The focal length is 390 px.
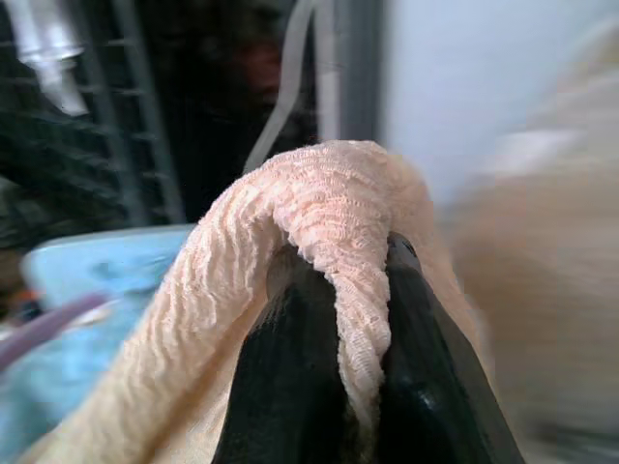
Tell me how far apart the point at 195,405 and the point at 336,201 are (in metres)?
0.069

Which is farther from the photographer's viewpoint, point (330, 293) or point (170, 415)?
point (170, 415)

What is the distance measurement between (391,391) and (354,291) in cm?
1.5

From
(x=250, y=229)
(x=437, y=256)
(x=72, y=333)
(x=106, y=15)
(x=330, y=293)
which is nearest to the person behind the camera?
(x=330, y=293)

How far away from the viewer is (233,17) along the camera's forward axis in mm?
900

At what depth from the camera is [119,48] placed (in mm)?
939

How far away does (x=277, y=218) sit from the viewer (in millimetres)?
81

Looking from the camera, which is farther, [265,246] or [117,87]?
[117,87]

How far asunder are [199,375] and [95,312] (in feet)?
1.371

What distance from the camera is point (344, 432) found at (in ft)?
0.183

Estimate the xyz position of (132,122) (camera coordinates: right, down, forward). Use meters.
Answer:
(-0.463, -0.272, 1.020)

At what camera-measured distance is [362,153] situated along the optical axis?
9.0 cm

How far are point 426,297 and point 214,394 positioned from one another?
2.60 inches

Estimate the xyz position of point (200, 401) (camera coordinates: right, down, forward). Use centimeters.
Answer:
(-2.9, 4.6, 10.2)

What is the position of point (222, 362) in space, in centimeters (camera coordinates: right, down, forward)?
(-2.2, 3.5, 10.0)

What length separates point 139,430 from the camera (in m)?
0.103

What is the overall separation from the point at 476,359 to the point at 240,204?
5.4cm

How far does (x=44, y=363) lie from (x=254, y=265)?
38.3 cm

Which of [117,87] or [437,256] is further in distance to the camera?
[117,87]

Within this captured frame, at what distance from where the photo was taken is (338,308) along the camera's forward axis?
6.1 cm

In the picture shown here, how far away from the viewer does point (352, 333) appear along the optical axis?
0.188 ft

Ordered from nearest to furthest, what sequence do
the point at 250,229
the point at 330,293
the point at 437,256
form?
the point at 330,293
the point at 250,229
the point at 437,256

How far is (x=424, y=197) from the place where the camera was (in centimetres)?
12.3
